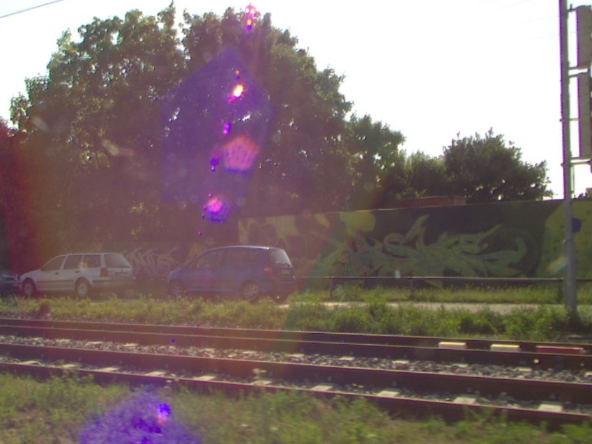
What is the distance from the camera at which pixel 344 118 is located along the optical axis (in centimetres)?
4070

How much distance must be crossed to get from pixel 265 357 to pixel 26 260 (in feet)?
76.2

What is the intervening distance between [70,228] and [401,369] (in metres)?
22.5

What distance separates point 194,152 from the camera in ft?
116

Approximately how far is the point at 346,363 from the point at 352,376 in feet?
3.72

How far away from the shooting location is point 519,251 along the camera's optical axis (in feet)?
81.7

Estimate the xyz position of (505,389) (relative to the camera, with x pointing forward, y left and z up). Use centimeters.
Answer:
(626, -179, -140)

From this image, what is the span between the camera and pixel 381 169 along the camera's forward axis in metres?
50.0

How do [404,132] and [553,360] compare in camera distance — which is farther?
[404,132]

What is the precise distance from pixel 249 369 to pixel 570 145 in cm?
595

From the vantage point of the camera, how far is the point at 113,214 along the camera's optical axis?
30.0m

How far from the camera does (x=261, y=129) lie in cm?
3524

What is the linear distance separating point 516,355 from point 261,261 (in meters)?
10.8

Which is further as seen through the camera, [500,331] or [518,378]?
[500,331]

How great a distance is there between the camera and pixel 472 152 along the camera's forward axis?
2831 inches

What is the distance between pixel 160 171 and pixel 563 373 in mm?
29599

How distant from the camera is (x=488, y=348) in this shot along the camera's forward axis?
9.40 meters

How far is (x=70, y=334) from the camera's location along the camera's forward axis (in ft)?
34.0

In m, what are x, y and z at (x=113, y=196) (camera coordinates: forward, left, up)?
(29.10, 7.95, 1.08)

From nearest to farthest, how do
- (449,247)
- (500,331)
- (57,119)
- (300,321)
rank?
1. (500,331)
2. (300,321)
3. (449,247)
4. (57,119)

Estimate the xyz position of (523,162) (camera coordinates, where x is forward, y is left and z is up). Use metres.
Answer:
(70.79, -21.44, 5.43)

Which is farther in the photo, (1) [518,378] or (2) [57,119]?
(2) [57,119]

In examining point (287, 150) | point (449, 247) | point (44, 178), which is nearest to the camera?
point (449, 247)
